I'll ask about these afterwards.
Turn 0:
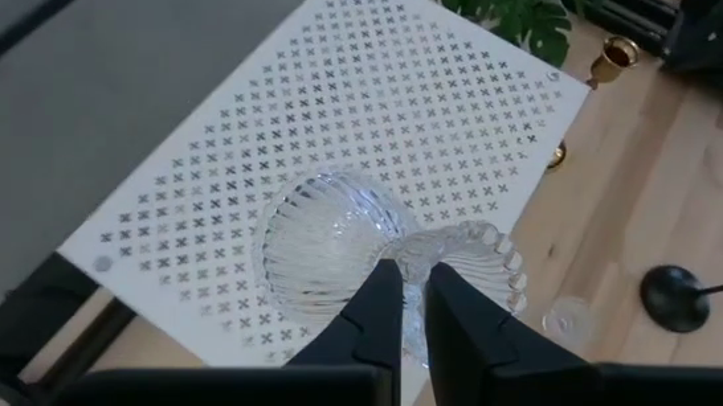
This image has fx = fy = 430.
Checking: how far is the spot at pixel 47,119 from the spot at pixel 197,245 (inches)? 58.4in
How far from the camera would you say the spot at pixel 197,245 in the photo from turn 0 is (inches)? 10.9in
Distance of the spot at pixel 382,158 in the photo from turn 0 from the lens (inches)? 12.1in
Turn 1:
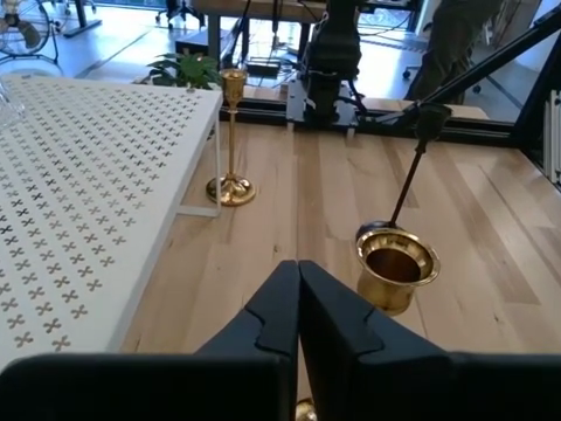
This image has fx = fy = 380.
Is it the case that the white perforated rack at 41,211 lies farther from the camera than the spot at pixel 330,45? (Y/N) N
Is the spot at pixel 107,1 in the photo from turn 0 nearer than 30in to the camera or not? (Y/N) N
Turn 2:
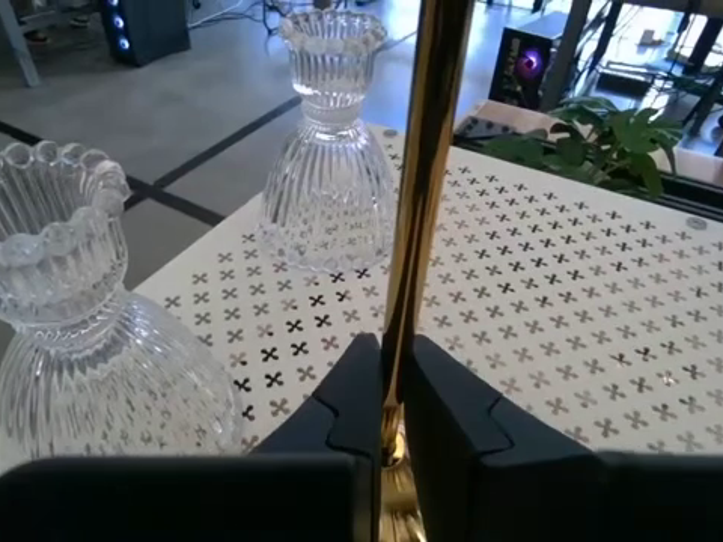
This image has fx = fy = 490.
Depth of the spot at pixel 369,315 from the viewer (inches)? 7.5in
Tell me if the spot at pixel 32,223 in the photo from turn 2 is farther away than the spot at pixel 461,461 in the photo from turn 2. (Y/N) Y
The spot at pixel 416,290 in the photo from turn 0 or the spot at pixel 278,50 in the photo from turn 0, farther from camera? the spot at pixel 278,50 in the photo from turn 0
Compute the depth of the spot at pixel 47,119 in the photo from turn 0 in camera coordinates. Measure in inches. 55.4in
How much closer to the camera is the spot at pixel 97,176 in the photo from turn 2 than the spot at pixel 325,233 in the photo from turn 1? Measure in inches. 14.5in
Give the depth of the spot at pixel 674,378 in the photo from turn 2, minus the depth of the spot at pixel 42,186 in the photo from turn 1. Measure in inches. -2.5in
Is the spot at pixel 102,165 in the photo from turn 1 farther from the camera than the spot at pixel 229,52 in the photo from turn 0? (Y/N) N
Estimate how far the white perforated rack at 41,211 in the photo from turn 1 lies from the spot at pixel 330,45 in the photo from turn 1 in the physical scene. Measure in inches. 20.4in
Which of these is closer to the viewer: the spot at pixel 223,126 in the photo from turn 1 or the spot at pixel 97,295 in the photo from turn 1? the spot at pixel 97,295 in the photo from turn 1
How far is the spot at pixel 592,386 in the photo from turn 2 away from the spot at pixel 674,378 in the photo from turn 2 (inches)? 1.2in
